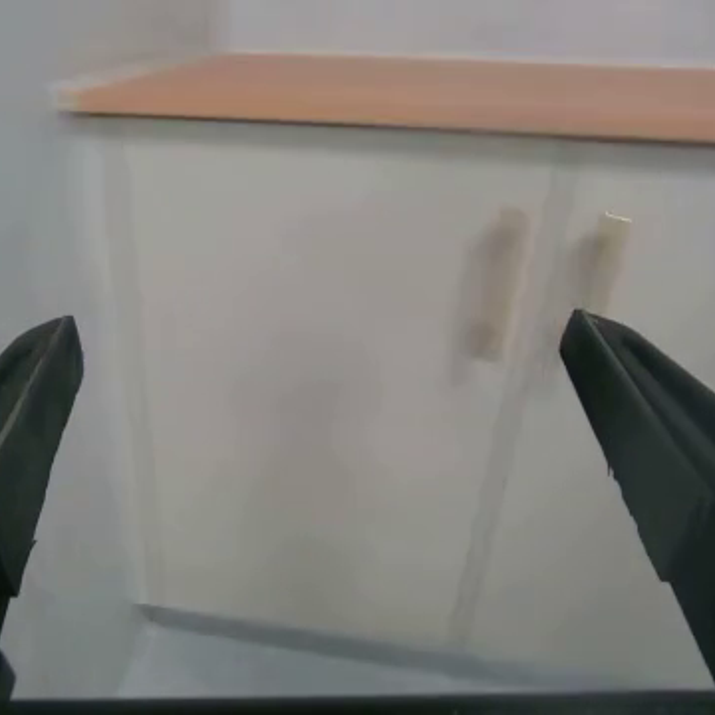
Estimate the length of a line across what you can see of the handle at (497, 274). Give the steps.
Physical size ≈ 14.6 cm
Opposite edges: (481, 359), (511, 209)
Size in pixels = √((511 − 481)² + (359 − 209)²) = 153 px
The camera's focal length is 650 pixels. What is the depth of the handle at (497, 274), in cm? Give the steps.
Depth = focal length × physical size / size in pixels = 650 × 14.6 / 153 = 62.0 cm
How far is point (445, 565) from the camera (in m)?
0.767
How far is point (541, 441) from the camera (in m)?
0.668
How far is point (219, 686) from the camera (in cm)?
89.2
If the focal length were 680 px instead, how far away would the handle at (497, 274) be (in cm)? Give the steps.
Depth = focal length × physical size / size in pixels = 680 × 14.6 / 153 = 64.9 cm
